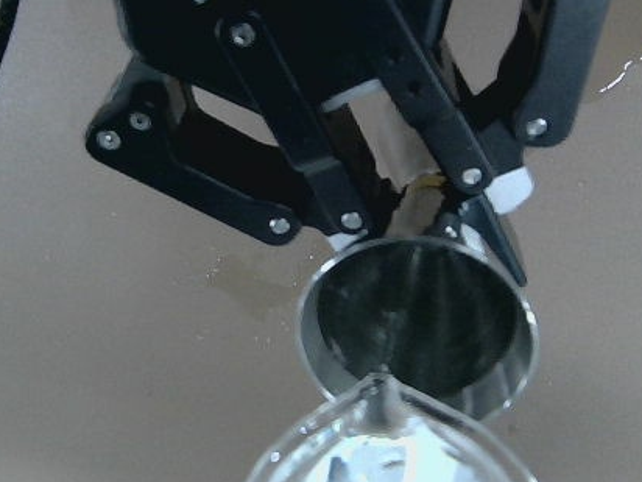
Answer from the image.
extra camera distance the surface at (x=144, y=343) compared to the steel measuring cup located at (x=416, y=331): 30.5 centimeters
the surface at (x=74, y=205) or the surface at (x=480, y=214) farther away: the surface at (x=74, y=205)
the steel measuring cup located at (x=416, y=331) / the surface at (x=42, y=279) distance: 36.1 centimeters
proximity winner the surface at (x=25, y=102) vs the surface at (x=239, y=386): the surface at (x=25, y=102)
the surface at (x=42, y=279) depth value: 47.5 centimeters
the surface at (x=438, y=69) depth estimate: 15.6 centimeters
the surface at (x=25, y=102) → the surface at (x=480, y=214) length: 33.1 centimeters
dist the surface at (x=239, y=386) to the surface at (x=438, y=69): 36.7 centimeters
